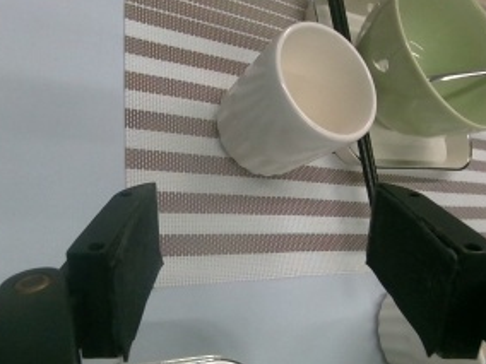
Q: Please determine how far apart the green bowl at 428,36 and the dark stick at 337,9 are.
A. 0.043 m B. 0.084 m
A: B
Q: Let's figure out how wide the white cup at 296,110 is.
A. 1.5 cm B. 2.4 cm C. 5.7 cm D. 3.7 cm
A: C
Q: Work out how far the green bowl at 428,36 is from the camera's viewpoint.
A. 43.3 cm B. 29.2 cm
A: B
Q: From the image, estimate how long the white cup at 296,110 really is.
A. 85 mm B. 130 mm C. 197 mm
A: A
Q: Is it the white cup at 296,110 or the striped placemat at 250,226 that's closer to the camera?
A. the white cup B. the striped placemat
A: A
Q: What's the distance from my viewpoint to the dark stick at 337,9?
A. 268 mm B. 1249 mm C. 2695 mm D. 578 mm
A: A
